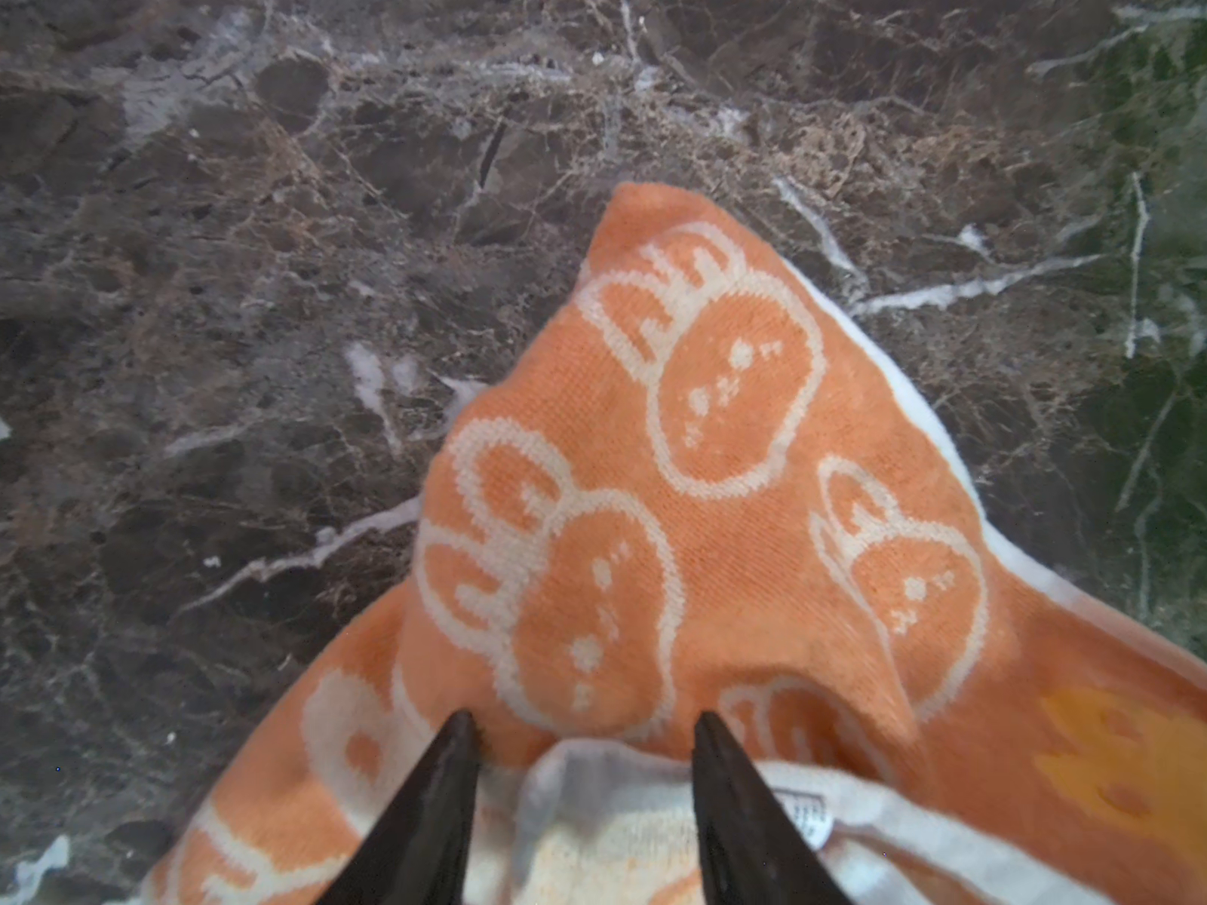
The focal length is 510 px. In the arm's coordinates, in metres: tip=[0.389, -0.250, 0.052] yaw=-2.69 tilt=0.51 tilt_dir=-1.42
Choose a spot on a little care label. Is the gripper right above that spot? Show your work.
Little care label: at (813, 808)
Going straight down, the gripper lands at: (576, 745)
Offset right in the image ≈ 0.049 m
Offset up in the image ≈ -0.017 m
Image right, in the arm's axes = (cos(yaw), sin(yaw)) = (cos(-2.69), sin(-2.69)) = (-0.900, -0.436)
Image up, in the arm's axes = (-sin(yaw), cos(yaw)) = (0.436, -0.900)
Move = offset right × image right + offset up × image up = 0.049 × (-0.900, -0.436) + (-0.017) × (0.436, -0.900) = (-0.052, -0.006) m
New position = tip + move = (0.389, -0.250) + (-0.052, -0.006) = (0.337, -0.256) m
Length of the move = √((-0.052)² + (-0.006)²) = 0.052 m
Lined up (within 0.02 m)? 0.052 ≥ 0.02, so no
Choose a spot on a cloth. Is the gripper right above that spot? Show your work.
Cloth: at (707, 532)
Going straight down, the gripper lands at: (576, 745)
Offset right in the image ≈ 0.031 m
Offset up in the image ≈ 0.035 m
Image right, in the arm's axes = (cos(yaw), sin(yaw)) = (cos(-2.69), sin(-2.69)) = (-0.900, -0.436)
Image up, in the arm's axes = (-sin(yaw), cos(yaw)) = (0.436, -0.900)
Move = offset right × image right + offset up × image up = 0.031 × (-0.900, -0.436) + 0.035 × (0.436, -0.900) = (-0.013, -0.045) m
New position = tip + move = (0.389, -0.250) + (-0.013, -0.045) = (0.376, -0.295) m
Length of the move = √((-0.013)² + (-0.045)²) = 0.047 m
Lined up (within 0.02 m)? 0.047 ≥ 0.02, so no
